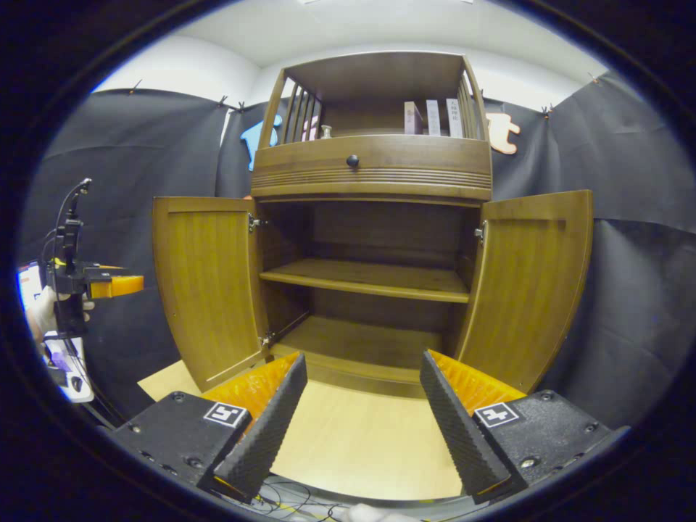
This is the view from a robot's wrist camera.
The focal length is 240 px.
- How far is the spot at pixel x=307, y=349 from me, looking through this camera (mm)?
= 665
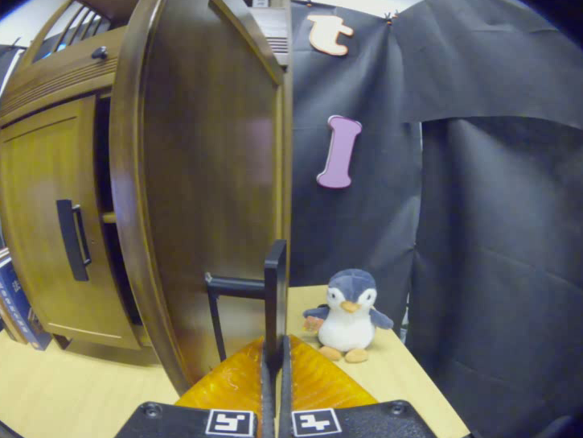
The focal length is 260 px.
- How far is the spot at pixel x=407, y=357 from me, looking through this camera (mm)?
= 460
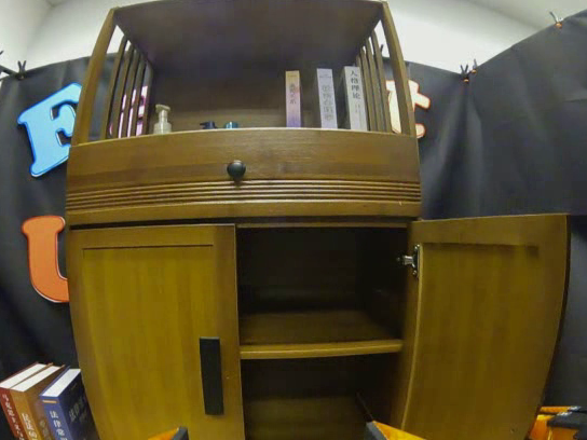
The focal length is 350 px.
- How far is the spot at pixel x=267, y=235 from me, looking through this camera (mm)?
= 846
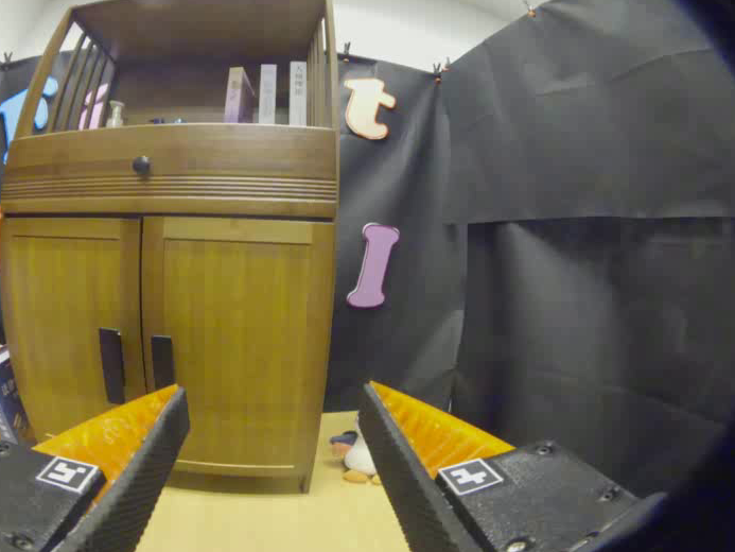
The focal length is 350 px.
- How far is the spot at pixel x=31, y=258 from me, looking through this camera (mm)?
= 315
